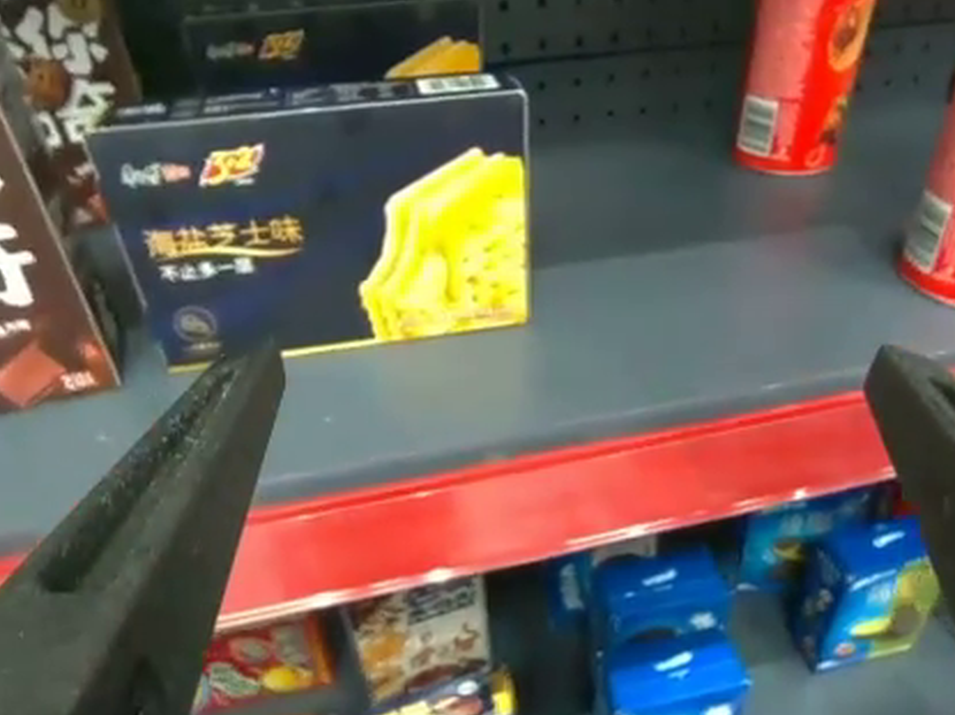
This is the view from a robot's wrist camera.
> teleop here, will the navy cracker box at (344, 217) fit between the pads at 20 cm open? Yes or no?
Yes.
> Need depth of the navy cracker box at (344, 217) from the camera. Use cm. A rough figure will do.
30 cm.
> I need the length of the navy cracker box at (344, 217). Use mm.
159 mm.
